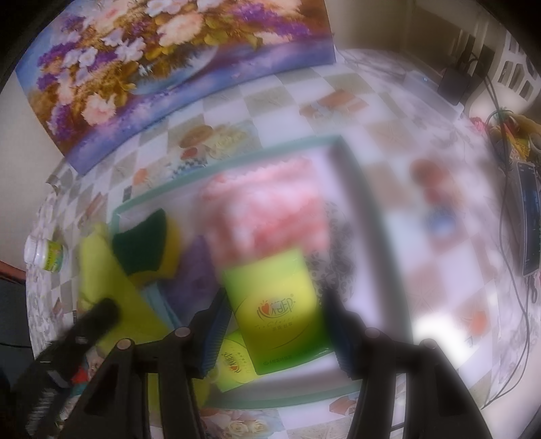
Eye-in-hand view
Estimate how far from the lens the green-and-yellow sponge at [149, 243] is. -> 17.5 cm
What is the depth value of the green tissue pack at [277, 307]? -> 10.3 cm
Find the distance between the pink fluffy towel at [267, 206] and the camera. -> 15.0 cm
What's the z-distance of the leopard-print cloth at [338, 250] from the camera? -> 15.5 cm
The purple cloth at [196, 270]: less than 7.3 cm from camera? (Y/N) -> N
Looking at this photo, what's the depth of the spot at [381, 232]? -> 16.3 cm
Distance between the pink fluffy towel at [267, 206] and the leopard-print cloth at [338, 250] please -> 6.4 cm
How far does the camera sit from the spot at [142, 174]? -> 25.9 cm
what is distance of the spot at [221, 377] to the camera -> 14.5 cm
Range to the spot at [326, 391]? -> 13.8 cm
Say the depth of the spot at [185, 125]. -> 27.2 cm
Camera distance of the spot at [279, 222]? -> 16.3 cm
